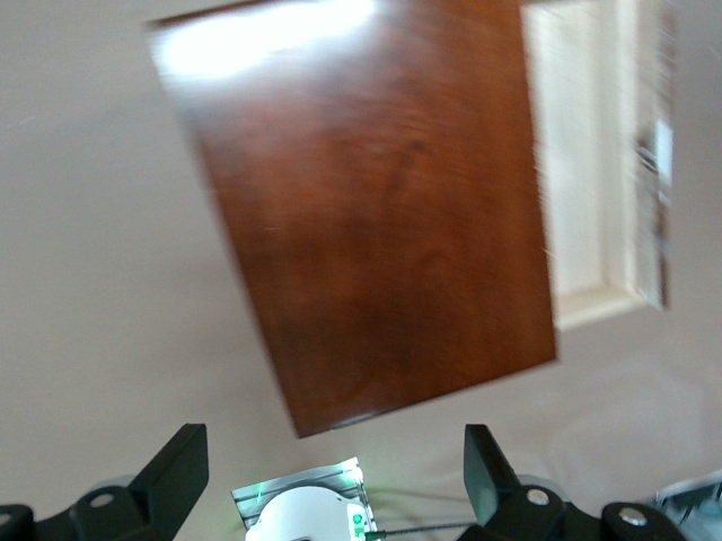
Roughly how much farther back than point (388, 116) is point (598, 347)? [cm] Digits only.
=> 35.8
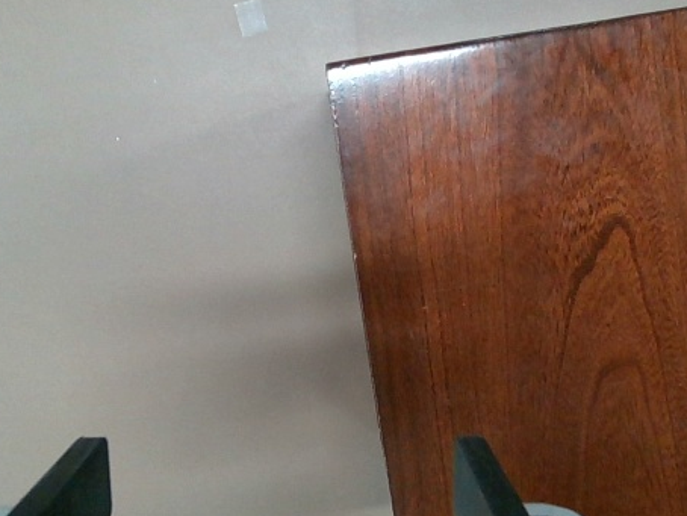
Roughly how much farther back than the mahogany box near (574, 277) is point (551, 14)? [cm] Digits only.
=> 17.0
